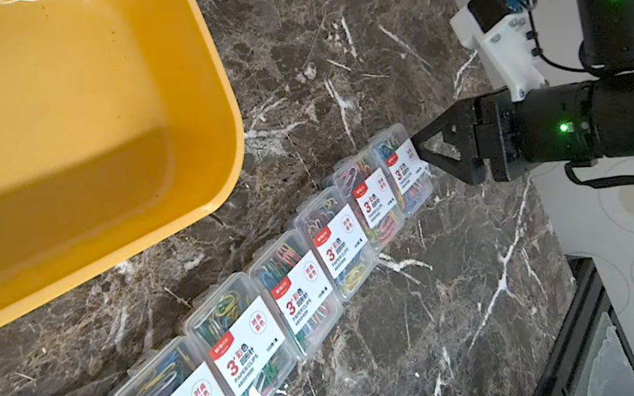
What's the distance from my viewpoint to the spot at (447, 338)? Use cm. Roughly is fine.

49cm.

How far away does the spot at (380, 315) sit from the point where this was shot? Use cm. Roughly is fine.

43cm.

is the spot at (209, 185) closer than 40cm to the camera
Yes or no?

Yes.

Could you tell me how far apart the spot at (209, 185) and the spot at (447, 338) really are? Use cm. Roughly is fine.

30cm.

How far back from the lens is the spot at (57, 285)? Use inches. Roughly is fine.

8in.

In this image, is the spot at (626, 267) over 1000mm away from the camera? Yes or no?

No.

